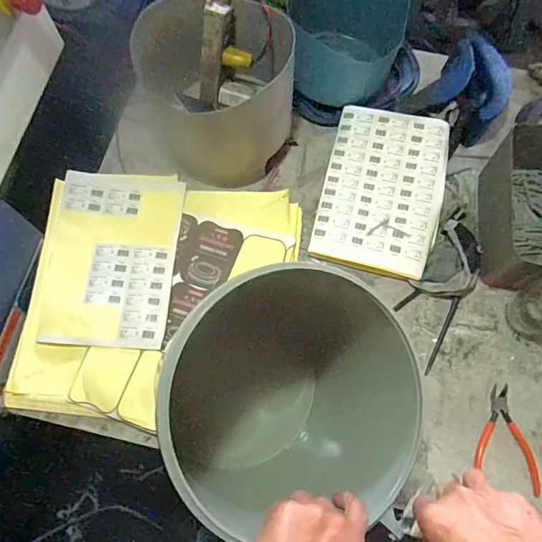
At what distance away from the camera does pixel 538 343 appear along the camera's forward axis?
666 mm

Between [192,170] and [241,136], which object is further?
[192,170]

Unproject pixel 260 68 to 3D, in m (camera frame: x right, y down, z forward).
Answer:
(-0.016, -0.334, 0.745)

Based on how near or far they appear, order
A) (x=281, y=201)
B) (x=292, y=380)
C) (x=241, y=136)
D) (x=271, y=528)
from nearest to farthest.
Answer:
(x=271, y=528) → (x=292, y=380) → (x=241, y=136) → (x=281, y=201)

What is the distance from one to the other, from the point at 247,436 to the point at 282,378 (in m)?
0.085

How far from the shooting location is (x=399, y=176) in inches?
28.92

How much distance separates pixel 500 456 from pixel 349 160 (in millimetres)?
503

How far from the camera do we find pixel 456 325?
26.88 inches

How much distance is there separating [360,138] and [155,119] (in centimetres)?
34.3

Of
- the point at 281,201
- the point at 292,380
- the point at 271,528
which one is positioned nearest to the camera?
the point at 271,528

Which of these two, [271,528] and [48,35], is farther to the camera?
[48,35]

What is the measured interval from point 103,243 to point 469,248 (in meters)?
0.570

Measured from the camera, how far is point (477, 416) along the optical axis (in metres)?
0.631

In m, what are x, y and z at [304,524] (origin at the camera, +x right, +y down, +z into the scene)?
(0.025, 0.188, 0.329)

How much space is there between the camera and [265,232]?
71.9 centimetres

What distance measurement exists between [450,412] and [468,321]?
143 millimetres

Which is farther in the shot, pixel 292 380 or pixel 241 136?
pixel 241 136

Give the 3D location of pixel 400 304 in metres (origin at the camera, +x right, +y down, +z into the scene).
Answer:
(0.205, 0.052, 0.697)

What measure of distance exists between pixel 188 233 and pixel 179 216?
0.035 m

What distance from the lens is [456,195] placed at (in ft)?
2.510

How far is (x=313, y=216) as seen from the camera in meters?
0.743

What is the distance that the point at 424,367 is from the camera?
25.84 inches

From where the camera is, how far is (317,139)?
0.813 meters
